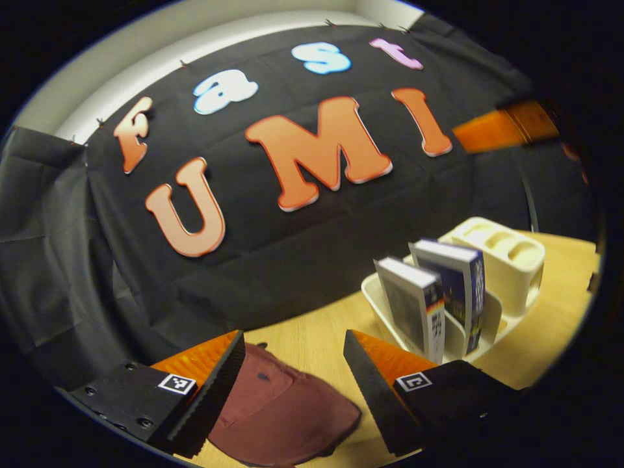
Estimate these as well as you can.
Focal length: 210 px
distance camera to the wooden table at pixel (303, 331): 37 cm
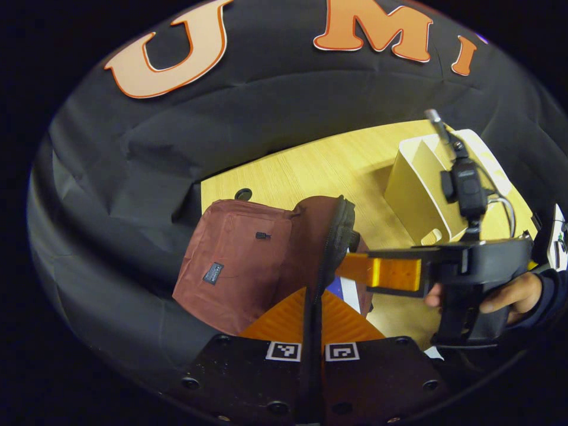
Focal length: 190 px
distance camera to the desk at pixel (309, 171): 53 cm
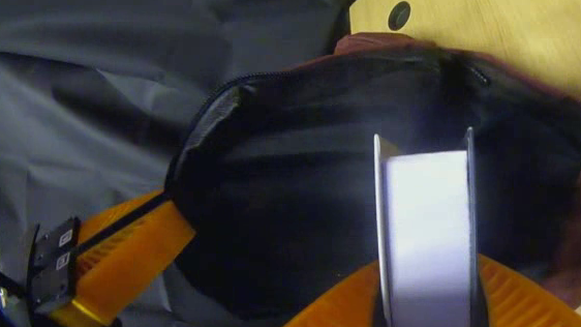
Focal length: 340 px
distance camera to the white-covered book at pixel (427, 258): 12 cm
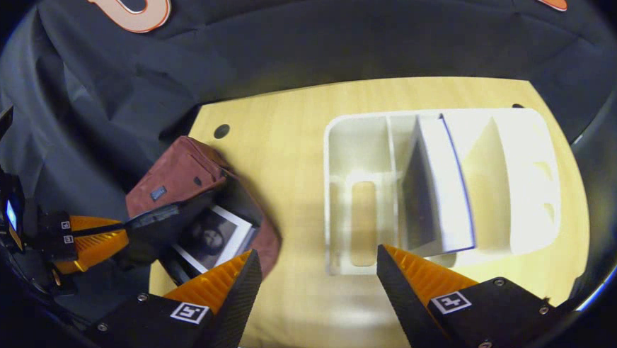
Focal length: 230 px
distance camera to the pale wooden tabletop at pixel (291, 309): 39 cm
